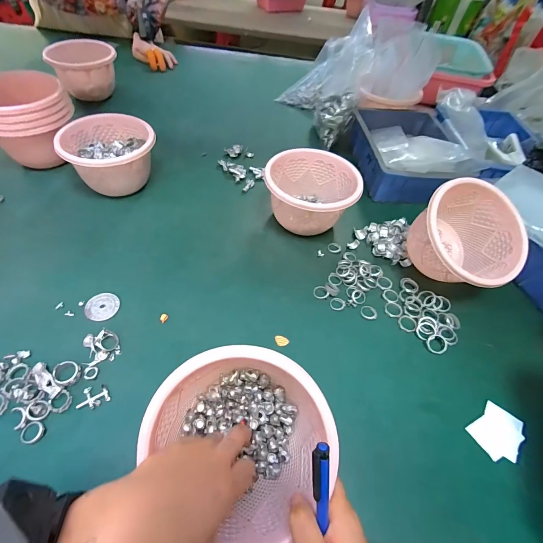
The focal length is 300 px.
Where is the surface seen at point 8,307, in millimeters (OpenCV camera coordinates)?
(-343, 48, 371)

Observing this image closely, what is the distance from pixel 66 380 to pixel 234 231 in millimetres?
308

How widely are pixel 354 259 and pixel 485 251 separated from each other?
0.191 metres

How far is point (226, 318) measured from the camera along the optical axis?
398 mm

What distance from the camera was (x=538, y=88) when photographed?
0.738 metres

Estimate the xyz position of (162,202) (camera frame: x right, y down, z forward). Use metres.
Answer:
(-0.196, -0.123, 0.533)

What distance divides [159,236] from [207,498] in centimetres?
37.7

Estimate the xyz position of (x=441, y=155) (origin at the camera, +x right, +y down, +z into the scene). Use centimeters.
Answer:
(29.5, -20.2, 55.0)

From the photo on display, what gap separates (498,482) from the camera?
1.036ft

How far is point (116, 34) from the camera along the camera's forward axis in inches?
36.75

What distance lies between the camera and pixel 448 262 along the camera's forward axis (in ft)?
1.286

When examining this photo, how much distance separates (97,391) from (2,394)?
9.8 centimetres

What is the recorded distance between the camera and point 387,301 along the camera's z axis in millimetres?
443

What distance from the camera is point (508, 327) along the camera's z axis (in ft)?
1.413

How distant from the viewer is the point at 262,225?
51.0 cm

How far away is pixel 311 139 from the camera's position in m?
0.712

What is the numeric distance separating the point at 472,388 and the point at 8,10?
2.977 m

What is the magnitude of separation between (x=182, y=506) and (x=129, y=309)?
26.5 cm

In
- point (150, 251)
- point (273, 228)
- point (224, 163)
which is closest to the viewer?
point (150, 251)

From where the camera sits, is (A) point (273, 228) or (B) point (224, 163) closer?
(A) point (273, 228)

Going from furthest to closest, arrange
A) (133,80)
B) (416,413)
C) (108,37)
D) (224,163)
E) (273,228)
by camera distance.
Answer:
(108,37)
(133,80)
(224,163)
(273,228)
(416,413)

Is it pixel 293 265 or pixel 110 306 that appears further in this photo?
pixel 293 265

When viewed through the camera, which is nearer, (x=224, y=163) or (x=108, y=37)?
(x=224, y=163)
